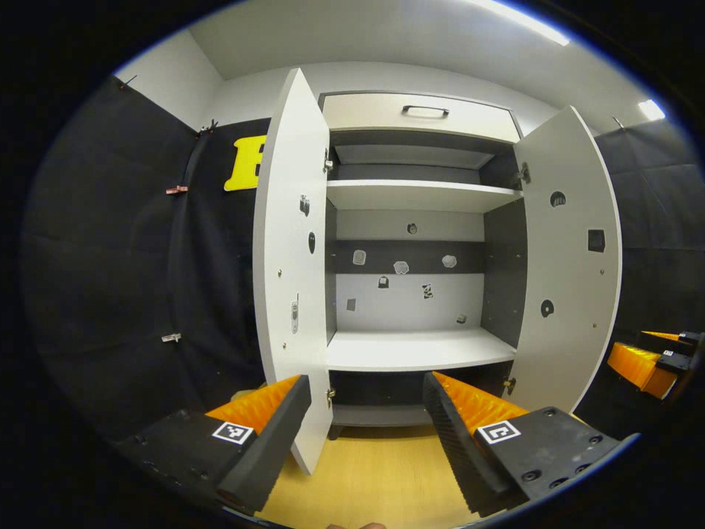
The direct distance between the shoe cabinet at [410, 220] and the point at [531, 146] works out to 0.47 m.
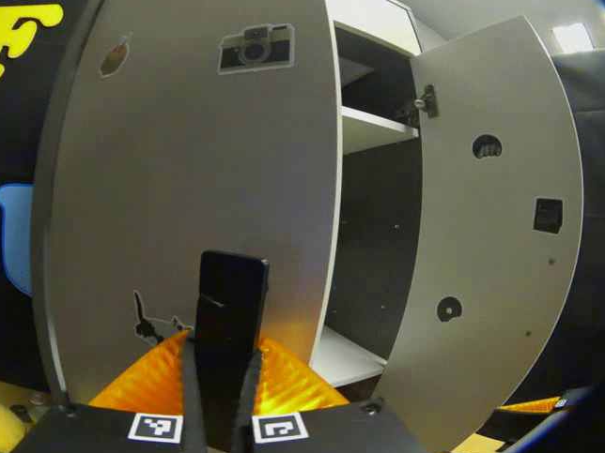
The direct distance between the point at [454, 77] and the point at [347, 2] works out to 0.22 m.
